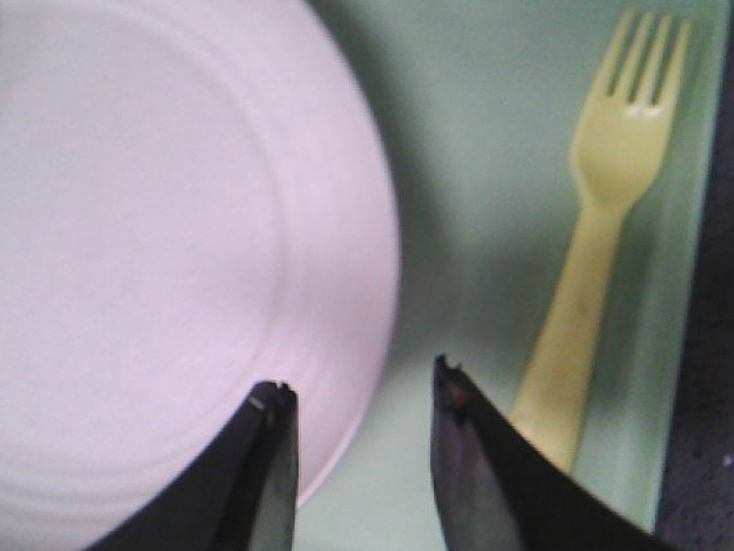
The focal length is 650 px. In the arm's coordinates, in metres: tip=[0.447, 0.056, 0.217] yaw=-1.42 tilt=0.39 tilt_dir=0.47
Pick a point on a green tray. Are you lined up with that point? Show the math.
Green tray: at (474, 46)
Where the gripper would land: (400, 348)
Gap right in the image ≈ 0.026 m
Gap up in the image ≈ 0.095 m
Image right, in the arm's axes = (cos(yaw), sin(yaw)) = (cos(-1.42), sin(-1.42)) = (0.150, -0.989)
Image up, in the arm's axes = (-sin(yaw), cos(yaw)) = (0.989, 0.150)
Move = gap right × image right + gap up × image up = 0.026 × (0.150, -0.989) + 0.095 × (0.989, 0.150) = (0.098, -0.011) m
Goal = tip + move = (0.447, 0.056) + (0.098, -0.011) = (0.545, 0.045) m
Length of the move = √(0.098² + (-0.011)²) = 0.099 m
Lined up (within 0.02 m)? 0.099 ≥ 0.02, so no
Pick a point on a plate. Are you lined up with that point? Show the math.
Plate: at (163, 230)
Where the gripper would land: (400, 348)
Gap right in the image ≈ -0.078 m
Gap up in the image ≈ 0.041 m
Image right, in the arm's axes = (cos(yaw), sin(yaw)) = (cos(-1.42), sin(-1.42)) = (0.150, -0.989)
Image up, in the arm's axes = (-sin(yaw), cos(yaw)) = (0.989, 0.150)
Move = gap right × image right + gap up × image up = -0.078 × (0.150, -0.989) + 0.041 × (0.989, 0.150) = (0.029, 0.083) m
Goal = tip + move = (0.447, 0.056) + (0.029, 0.083) = (0.476, 0.139) m
Length of the move = √(0.029² + 0.083²) = 0.088 m
Lined up (within 0.02 m)? 0.088 ≥ 0.02, so no
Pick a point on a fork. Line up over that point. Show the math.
Fork: at (622, 132)
Where the gripper would land: (400, 348)
Gap right in the image ≈ 0.070 m
Gap up in the image ≈ 0.066 m
Image right, in the arm's axes = (cos(yaw), sin(yaw)) = (cos(-1.42), sin(-1.42)) = (0.150, -0.989)
Image up, in the arm's axes = (-sin(yaw), cos(yaw)) = (0.989, 0.150)
Move = gap right × image right + gap up × image up = 0.070 × (0.150, -0.989) + 0.066 × (0.989, 0.150) = (0.076, -0.059) m
Goal = tip + move = (0.447, 0.056) + (0.076, -0.059) = (0.523, -0.003) m
Length of the move = √(0.076² + (-0.059)²) = 0.096 m
Lined up to begin with (within 0.02 m)? 0.096 ≥ 0.02, so no
